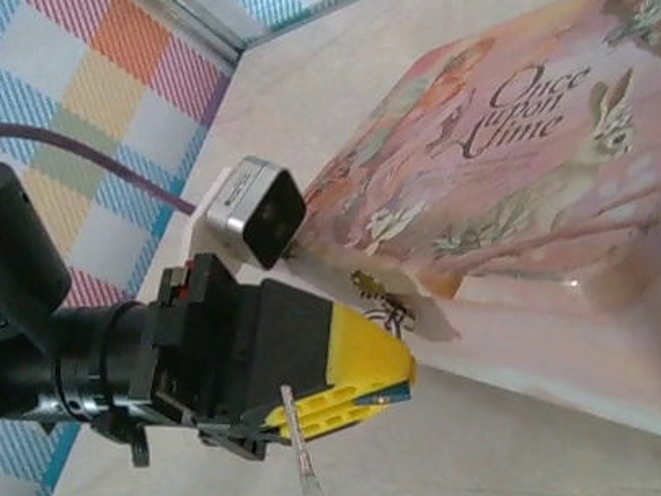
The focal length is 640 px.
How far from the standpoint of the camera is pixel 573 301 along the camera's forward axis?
0.190 m

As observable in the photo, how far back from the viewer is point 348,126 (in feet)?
1.993

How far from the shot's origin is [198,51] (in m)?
0.926

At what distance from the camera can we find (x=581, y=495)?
0.306 m

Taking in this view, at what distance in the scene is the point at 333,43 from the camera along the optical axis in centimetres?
70.7

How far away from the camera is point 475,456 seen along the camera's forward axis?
356mm

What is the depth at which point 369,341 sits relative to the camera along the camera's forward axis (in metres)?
0.254

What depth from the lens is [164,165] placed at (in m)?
0.886

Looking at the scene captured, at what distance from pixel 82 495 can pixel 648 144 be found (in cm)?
64.2

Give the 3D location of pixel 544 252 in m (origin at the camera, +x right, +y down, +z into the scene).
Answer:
(0.067, 0.001, 0.203)

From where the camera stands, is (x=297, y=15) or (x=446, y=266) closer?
(x=446, y=266)

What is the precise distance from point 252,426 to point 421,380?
18.1 cm

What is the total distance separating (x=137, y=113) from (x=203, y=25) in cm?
15.5

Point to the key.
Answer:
[304,456]

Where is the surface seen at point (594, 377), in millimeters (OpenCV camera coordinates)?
(91, 45, 220)

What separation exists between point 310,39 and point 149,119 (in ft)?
0.857

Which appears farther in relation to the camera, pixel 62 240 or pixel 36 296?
pixel 62 240

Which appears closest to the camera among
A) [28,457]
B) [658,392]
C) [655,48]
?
[658,392]
